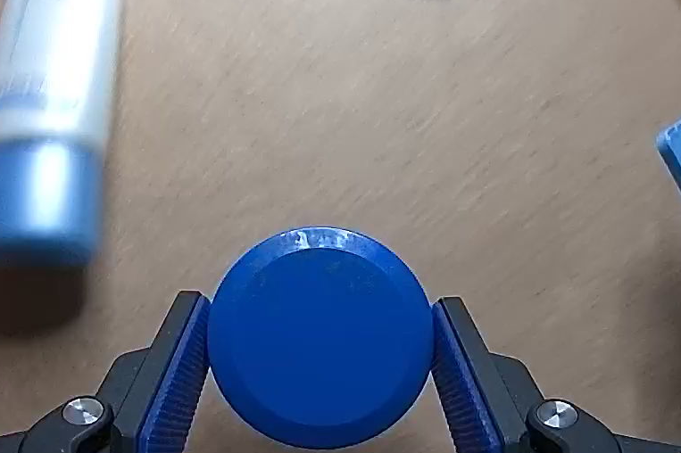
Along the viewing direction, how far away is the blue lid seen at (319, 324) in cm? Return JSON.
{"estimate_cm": 10.7}
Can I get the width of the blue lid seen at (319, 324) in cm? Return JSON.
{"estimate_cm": 4.6}
